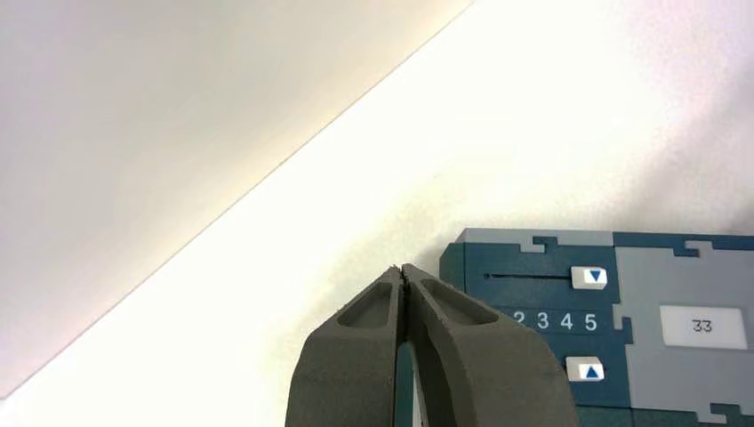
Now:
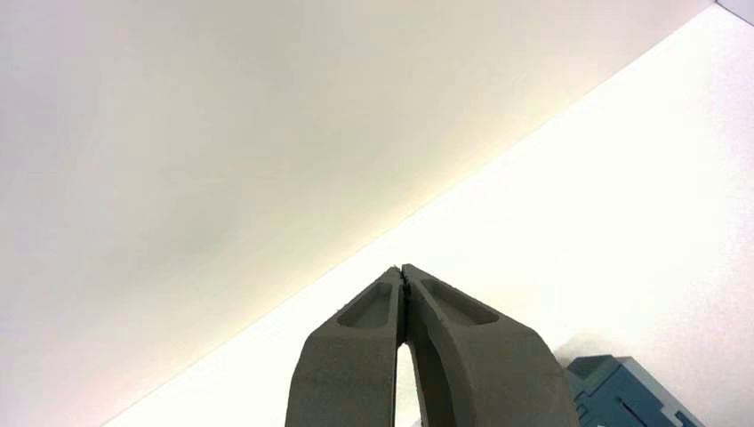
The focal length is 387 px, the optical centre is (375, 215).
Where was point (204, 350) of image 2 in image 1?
[34, 359]
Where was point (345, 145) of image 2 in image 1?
[96, 69]
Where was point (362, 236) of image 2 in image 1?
[214, 194]
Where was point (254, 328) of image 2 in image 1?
[101, 321]
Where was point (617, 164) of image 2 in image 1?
[517, 73]
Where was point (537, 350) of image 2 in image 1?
on the gripper
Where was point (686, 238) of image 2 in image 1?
[593, 152]
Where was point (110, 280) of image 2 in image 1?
out of view
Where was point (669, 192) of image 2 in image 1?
[575, 101]
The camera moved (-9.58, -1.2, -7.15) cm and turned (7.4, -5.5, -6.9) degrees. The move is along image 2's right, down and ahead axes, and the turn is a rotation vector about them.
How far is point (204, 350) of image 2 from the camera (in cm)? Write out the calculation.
In image 1: (34, 359)
Lens distortion: small
Without the rotation = (34, 359) rotated by (-7.4, 5.5, 6.9) degrees = (64, 365)
Shift in x = 64 − 204 = -140 px
Pixels from centre = 64 − 375 = -311 px
Depth = (focal length × move right − pixels from centre × move ahead) / shift = (387 × (-9.58) − (-311) × (-7.15)) / (-140) = (-3707.46 − 2223.65) / (-140) = -5931.11 / (-140) = 42.4 cm
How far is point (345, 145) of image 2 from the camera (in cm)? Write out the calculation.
In image 1: (96, 69)
Lens distortion: small
Without the rotation = (96, 69) rotated by (-7.4, 5.5, 6.9) degrees = (173, 103)
Shift in x = 173 − 345 = -172 px
Pixels from centre = 173 − 375 = -202 px
Depth = (focal length × move right − pixels from centre × move ahead) / shift = (387 × (-9.58) − (-202) × (-7.15)) / (-172) = (-3707.46 − 1444.3) / (-172) = -5151.76 / (-172) = 30.0 cm
